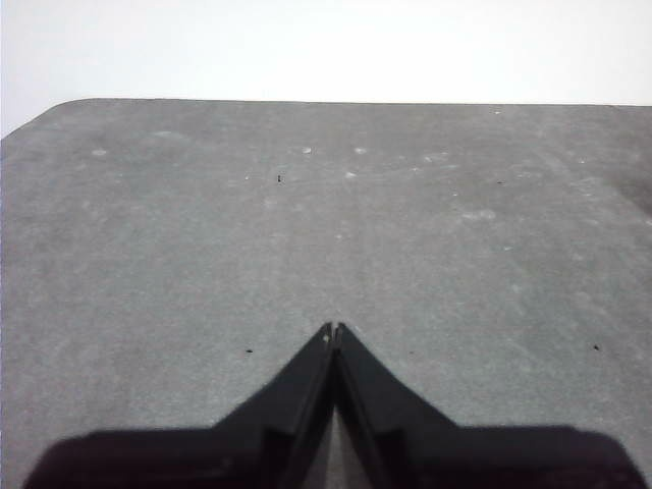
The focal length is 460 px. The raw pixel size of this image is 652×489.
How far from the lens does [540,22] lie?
65.4 centimetres

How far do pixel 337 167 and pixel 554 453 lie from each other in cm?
46.7

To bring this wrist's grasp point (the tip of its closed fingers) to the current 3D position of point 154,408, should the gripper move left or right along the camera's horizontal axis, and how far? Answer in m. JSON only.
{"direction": "left", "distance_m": 0.094}

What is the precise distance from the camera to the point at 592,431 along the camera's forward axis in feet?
0.785

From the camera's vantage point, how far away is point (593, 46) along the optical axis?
0.672m

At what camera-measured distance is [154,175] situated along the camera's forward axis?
0.478 metres

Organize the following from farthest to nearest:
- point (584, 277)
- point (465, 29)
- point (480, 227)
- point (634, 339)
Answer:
point (465, 29) > point (480, 227) > point (584, 277) > point (634, 339)

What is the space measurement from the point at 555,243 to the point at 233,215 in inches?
10.91

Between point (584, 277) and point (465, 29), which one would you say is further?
point (465, 29)

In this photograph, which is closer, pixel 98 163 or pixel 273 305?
pixel 273 305

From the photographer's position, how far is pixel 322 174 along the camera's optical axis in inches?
19.33

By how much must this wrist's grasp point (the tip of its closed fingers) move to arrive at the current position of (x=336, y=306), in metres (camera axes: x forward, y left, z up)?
(0.183, -0.002, -0.015)

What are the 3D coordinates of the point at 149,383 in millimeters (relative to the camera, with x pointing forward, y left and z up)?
(258, 102, -77)

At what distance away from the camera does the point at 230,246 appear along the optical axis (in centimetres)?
37.4

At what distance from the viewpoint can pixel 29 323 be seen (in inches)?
11.62

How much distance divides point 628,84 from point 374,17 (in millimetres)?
400

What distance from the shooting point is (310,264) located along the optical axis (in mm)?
355

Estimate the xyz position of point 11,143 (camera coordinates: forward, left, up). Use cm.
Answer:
(54.1, 37.6, 11.9)

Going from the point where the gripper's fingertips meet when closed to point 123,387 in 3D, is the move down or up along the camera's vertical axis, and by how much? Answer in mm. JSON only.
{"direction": "down", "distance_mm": 51}

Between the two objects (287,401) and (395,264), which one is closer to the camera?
(287,401)

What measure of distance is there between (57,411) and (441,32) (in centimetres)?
64.2

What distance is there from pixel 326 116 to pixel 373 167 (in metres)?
0.178

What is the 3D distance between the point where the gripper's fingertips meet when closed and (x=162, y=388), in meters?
0.163

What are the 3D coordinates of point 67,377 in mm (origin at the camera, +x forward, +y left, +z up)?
(260, 149, -74)

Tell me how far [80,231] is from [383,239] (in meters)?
0.252

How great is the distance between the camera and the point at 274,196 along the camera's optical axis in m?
0.448

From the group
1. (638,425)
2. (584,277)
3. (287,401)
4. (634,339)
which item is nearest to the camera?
(287,401)
